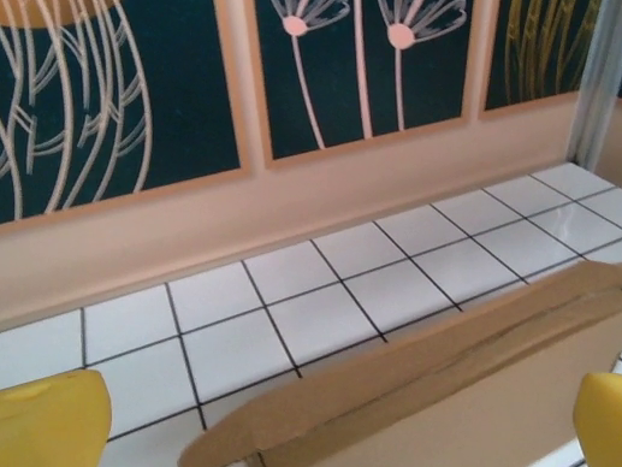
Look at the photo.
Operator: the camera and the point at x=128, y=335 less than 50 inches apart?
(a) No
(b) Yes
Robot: b
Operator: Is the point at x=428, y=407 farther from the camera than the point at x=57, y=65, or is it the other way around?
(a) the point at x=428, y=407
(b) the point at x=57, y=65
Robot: b
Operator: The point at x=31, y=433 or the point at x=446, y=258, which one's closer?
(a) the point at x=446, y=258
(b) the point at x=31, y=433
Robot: b
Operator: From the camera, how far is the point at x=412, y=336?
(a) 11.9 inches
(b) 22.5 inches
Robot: a
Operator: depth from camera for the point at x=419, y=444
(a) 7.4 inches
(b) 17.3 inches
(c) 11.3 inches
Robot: c
